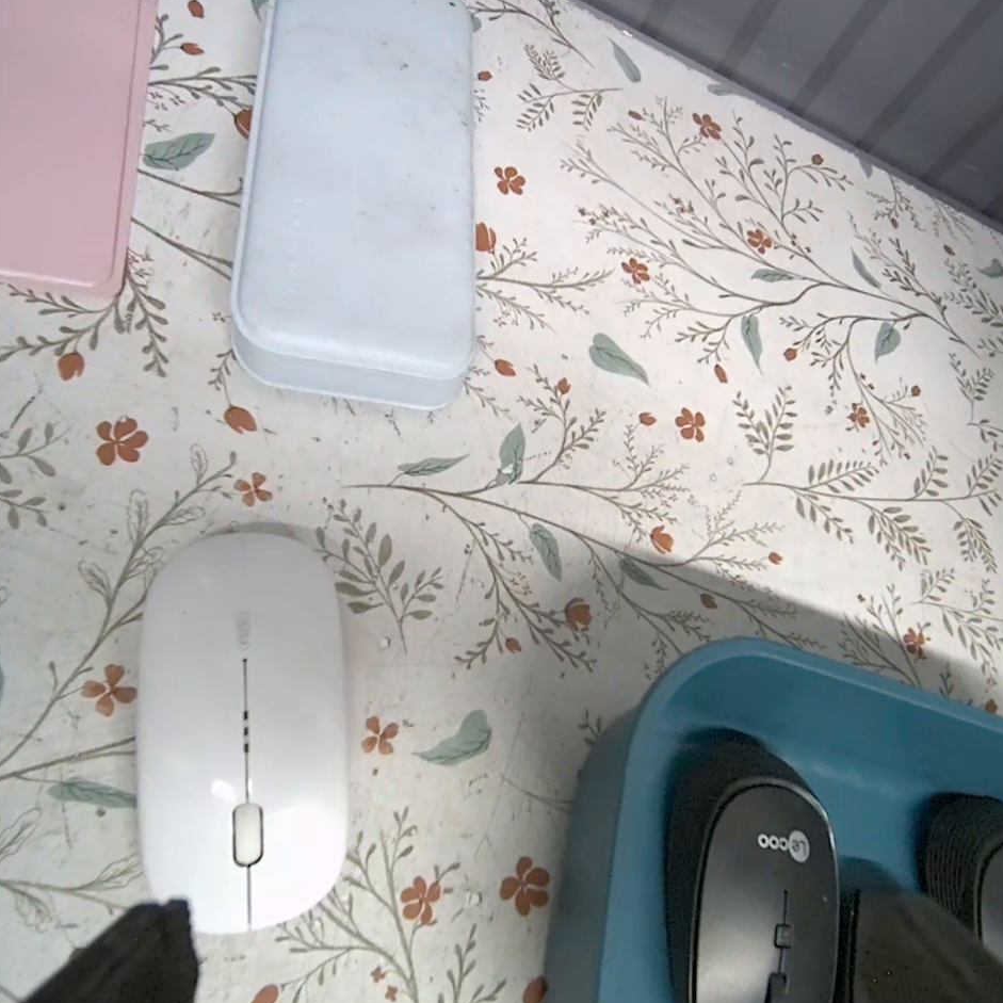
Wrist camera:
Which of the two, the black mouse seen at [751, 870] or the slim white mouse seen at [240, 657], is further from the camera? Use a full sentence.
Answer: Between the black mouse seen at [751, 870] and the slim white mouse seen at [240, 657], the more distant from the lens is the black mouse.
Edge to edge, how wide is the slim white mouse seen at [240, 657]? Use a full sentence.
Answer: The real-world width of the slim white mouse seen at [240, 657] is close to 57 millimeters.
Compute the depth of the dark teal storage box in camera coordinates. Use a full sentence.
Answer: In camera coordinates, the dark teal storage box has a depth of 275 millimeters.
